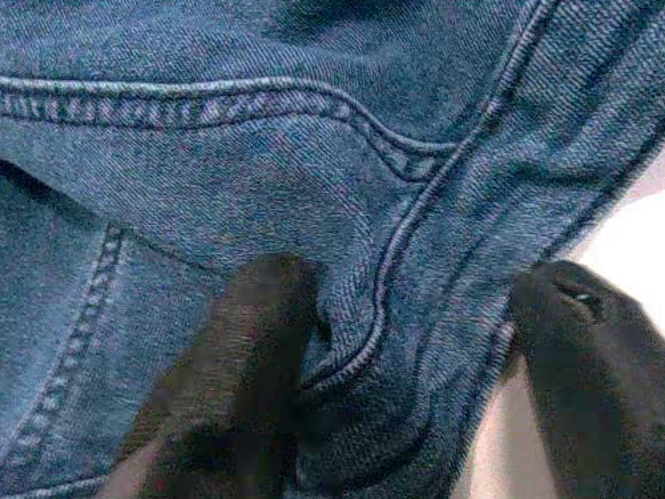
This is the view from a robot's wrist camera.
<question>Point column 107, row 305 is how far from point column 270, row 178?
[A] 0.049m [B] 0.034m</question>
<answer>A</answer>
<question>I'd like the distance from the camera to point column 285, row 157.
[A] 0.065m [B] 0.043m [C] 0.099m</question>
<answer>C</answer>
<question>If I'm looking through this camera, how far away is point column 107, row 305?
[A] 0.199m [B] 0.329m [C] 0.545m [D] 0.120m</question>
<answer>D</answer>
